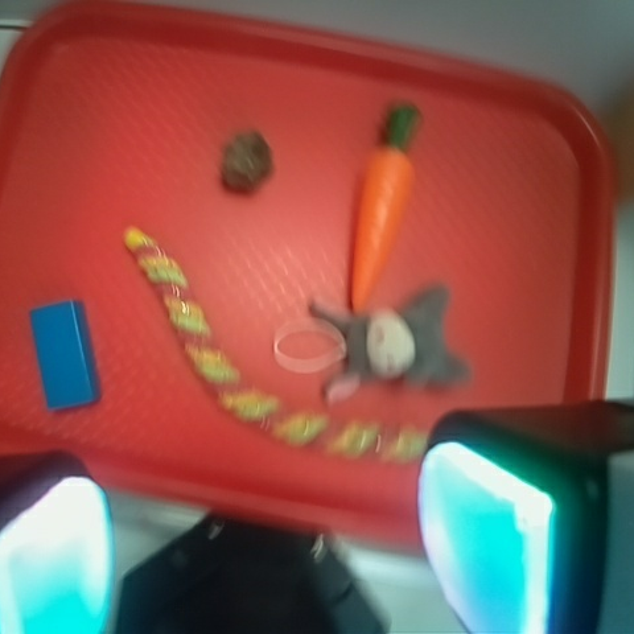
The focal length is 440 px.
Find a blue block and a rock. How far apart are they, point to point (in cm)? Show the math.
Blue block: at (64, 353), depth ≈ 25.9 cm
Rock: at (246, 160), depth ≈ 27.1 cm
Offset in the image plane ≈ 16.2 cm
Depth offset = 27.1 - 25.9 = 1.2 cm
Straight-line distance = √(offset in the image plane² + depth offset²) = √(16.2² + 1.2²) = 16.2 cm
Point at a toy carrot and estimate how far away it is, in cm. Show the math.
Location: (379, 208)
Edge pixels: (357, 312), (406, 104)
Apparent span = √((406 - 357)² + (312 - 104)²) = 214 px
Physical span ≈ 13.9 cm
Distance = focal length × physical span / apparent span = 440 × 13.9 / 214 = 28.6 cm
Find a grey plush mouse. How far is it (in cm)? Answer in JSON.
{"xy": [394, 342], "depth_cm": 25.7}
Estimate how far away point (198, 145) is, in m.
0.283
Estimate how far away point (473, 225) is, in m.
0.282
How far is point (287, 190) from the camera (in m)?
0.282
